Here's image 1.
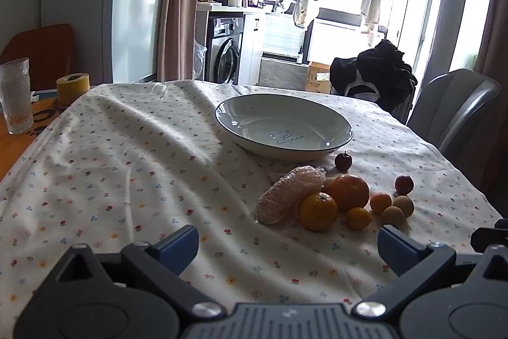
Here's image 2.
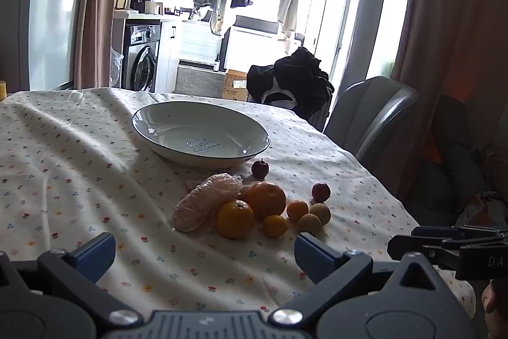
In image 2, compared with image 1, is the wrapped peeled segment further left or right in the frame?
Left

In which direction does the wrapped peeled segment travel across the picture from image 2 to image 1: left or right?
Right

